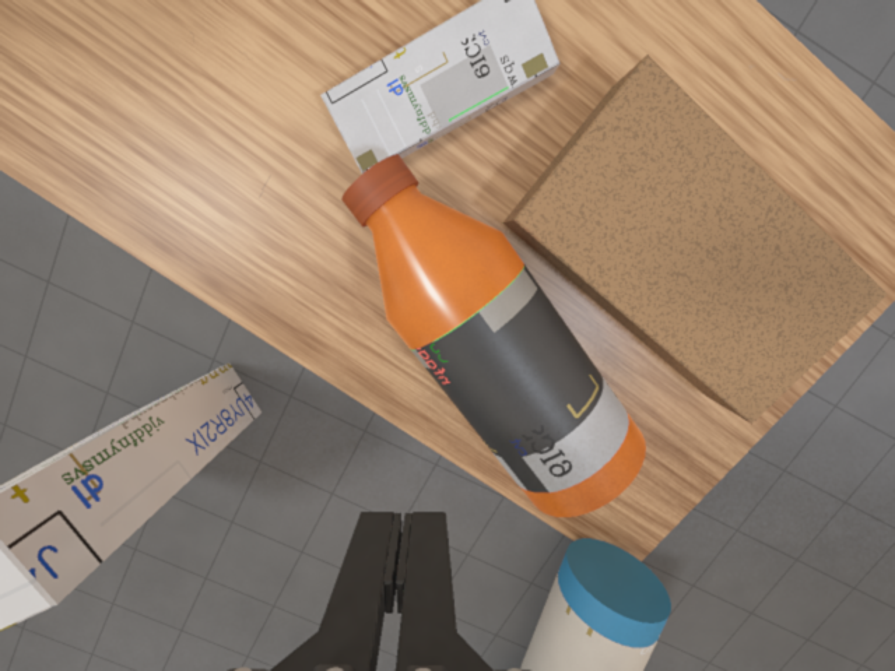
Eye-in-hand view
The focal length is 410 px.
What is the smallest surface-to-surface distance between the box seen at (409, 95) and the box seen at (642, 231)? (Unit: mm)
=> 24
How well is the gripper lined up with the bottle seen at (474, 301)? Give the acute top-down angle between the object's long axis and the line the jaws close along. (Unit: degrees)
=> 53
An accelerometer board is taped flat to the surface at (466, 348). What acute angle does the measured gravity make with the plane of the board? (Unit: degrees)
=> 75
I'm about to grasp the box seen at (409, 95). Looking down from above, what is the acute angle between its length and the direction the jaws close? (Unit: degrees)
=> 28
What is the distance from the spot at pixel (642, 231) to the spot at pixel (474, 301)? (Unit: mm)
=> 79
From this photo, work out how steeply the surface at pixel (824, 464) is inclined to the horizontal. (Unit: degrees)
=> 0
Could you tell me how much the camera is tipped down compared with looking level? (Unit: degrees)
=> 77
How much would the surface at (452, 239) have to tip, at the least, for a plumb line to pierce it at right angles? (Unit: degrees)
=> 40
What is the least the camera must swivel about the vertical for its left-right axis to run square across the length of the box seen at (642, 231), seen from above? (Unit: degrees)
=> 51
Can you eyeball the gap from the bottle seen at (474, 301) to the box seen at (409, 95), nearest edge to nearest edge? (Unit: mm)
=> 7
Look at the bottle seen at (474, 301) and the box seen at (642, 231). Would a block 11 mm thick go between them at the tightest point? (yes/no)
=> No
